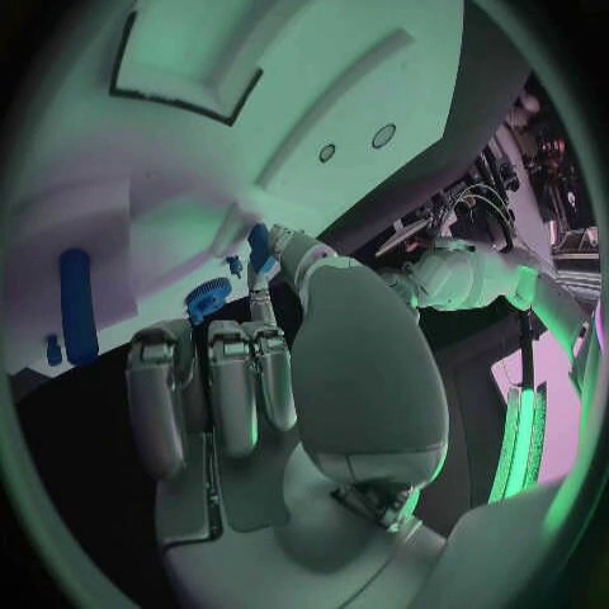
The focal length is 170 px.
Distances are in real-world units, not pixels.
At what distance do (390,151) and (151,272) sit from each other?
0.216 m

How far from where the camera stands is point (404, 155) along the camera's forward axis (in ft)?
0.441

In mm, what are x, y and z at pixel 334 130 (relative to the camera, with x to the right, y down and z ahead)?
(20, -79, 77)

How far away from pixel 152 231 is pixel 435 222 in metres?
1.686

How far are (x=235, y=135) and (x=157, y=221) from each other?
5.7 centimetres

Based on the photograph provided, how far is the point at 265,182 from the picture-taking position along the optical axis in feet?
0.314

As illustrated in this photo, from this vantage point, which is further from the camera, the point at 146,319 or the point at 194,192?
the point at 146,319

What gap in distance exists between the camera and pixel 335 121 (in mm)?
72

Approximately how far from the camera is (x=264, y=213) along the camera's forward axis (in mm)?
127

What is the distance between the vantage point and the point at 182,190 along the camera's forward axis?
69mm

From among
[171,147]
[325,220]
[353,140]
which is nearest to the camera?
[171,147]

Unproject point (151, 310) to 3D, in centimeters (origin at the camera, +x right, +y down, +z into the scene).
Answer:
(-16.4, 0.6, 14.9)

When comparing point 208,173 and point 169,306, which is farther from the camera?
point 169,306

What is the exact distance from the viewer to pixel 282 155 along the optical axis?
84 mm

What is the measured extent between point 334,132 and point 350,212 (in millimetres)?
160

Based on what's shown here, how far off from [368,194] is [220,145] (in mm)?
195

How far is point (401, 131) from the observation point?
95 millimetres

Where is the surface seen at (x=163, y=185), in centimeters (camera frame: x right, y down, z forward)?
(-6.5, -4.5, 5.9)

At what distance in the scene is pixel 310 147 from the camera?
0.275 feet

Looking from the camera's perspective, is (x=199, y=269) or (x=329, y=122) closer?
(x=329, y=122)

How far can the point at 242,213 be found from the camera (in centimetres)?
11.0

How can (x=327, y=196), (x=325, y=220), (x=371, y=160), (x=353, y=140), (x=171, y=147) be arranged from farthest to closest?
(x=325, y=220) > (x=327, y=196) > (x=371, y=160) > (x=353, y=140) > (x=171, y=147)
